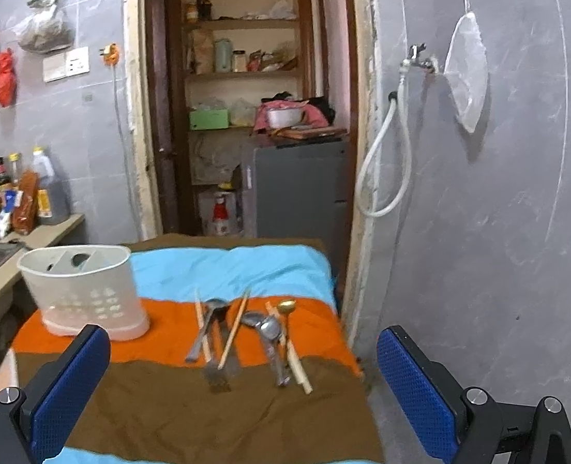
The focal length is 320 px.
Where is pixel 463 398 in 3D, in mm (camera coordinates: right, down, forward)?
(51, 44, 69)

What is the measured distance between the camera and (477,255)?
63.8 cm

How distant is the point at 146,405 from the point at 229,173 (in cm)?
192.9

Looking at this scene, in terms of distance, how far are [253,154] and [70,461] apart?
123.8 cm

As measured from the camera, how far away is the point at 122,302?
384 mm

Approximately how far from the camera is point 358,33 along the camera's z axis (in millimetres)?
852

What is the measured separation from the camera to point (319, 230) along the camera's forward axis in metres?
1.47

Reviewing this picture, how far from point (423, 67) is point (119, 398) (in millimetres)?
955

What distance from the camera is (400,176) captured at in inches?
39.10

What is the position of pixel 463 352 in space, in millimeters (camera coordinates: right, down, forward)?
(453, 290, 664)

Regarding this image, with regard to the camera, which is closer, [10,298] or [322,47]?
[10,298]

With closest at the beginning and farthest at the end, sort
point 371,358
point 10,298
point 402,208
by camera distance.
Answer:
point 10,298 < point 402,208 < point 371,358

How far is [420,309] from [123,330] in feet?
2.71

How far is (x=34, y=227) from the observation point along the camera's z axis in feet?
2.56

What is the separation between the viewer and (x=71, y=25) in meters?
0.66

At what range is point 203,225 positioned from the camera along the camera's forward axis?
2.21m

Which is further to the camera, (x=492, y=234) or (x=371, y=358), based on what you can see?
(x=371, y=358)

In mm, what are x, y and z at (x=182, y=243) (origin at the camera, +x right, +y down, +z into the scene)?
(-222, 26, 662)

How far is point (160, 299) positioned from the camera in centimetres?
50.4

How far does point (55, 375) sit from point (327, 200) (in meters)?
1.39

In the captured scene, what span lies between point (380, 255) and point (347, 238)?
14.7 centimetres

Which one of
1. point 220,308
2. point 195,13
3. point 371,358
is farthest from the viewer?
point 195,13

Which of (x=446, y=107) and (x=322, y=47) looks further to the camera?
(x=322, y=47)
